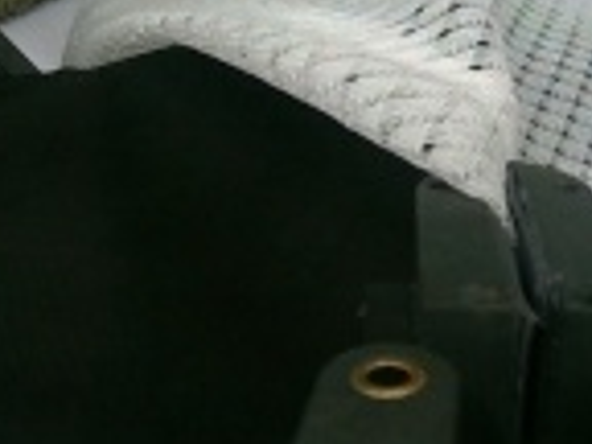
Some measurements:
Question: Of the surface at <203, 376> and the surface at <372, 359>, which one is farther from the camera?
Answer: the surface at <203, 376>

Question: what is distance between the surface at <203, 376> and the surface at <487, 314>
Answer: 8.5 cm

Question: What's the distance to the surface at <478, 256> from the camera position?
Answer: 8.8 cm

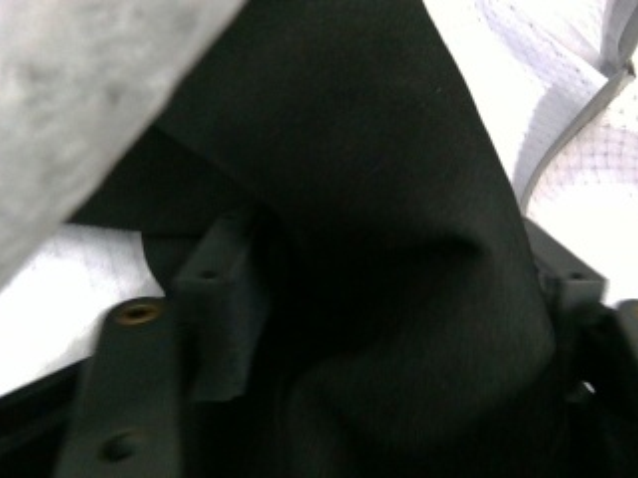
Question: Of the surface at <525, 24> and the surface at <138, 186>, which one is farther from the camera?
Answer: the surface at <525, 24>

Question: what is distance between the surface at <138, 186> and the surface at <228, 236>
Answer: 3.0 cm

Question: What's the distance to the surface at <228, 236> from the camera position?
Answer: 8.9 cm

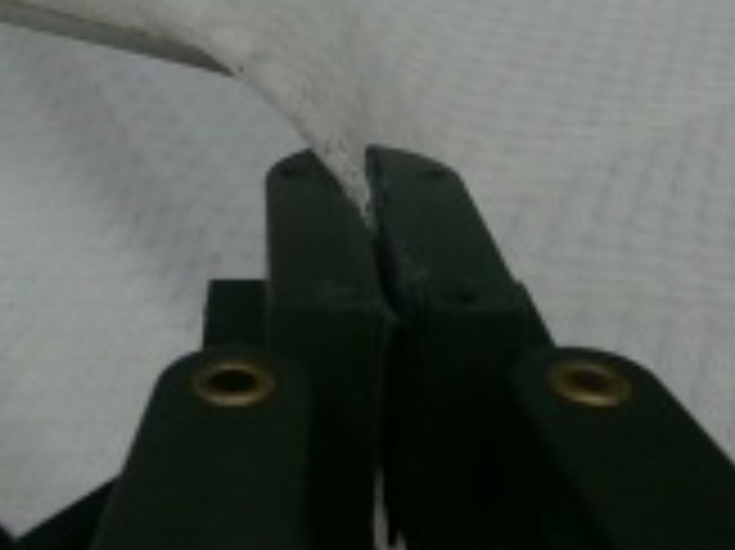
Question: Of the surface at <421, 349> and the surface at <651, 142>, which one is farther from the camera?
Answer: the surface at <651, 142>

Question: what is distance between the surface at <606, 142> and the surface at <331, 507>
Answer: 16.8 cm

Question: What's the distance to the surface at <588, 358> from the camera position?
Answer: 7.7 cm

